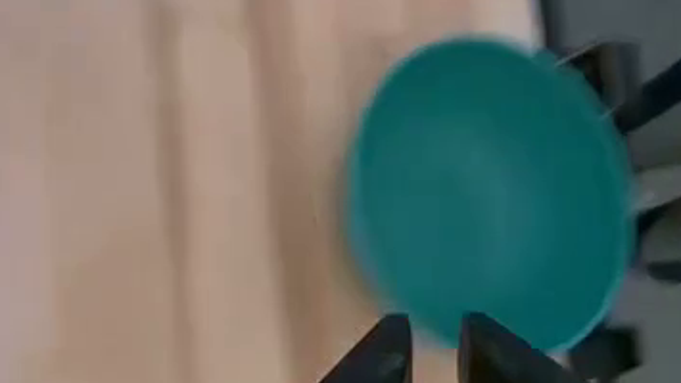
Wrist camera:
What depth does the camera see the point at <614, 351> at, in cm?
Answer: 34.9 cm or so.
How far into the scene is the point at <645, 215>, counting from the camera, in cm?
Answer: Its depth is about 91.0 cm.
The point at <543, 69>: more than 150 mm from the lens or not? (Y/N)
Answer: Y.
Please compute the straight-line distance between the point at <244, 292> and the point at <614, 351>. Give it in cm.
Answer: Roughly 21.9 cm.
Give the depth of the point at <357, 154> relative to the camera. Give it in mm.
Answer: I'd estimate 250 mm.
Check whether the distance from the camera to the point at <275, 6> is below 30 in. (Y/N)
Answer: Y.
